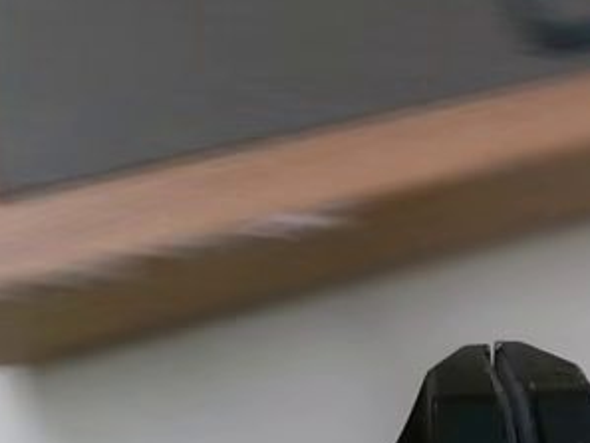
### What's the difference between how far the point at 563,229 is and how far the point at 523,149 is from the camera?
2.0 cm

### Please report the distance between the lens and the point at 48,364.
11.3 cm

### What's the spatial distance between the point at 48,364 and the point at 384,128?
5.6 cm

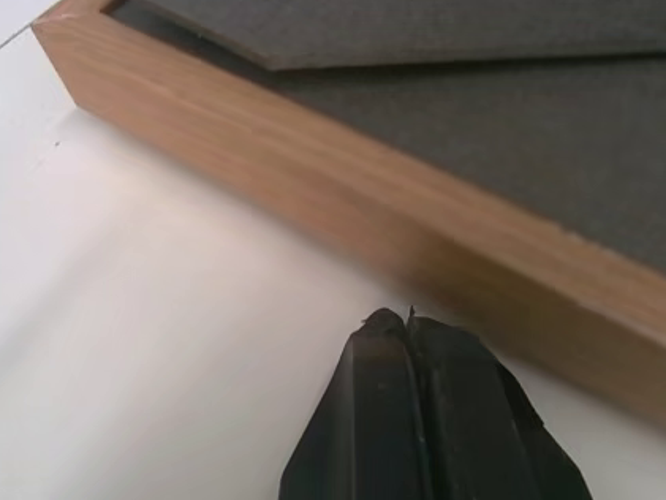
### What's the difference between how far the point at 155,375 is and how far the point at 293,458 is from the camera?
3.4 cm

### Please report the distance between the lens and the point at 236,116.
9.7 cm

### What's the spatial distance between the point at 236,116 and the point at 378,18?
2.9 cm

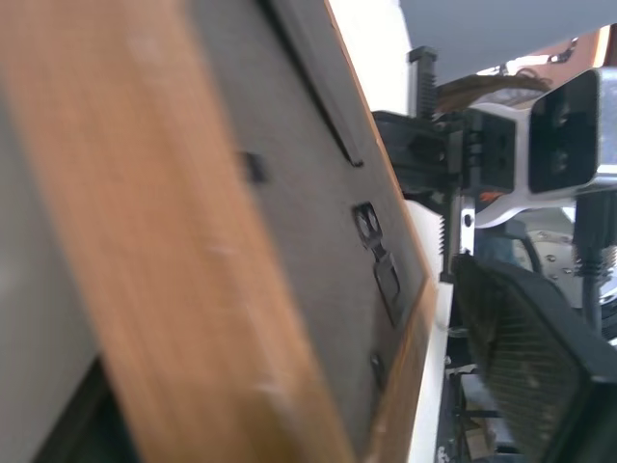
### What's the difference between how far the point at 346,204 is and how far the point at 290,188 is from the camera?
2.4 cm

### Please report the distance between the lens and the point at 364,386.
7.4 cm

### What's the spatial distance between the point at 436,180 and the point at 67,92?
15.5 cm

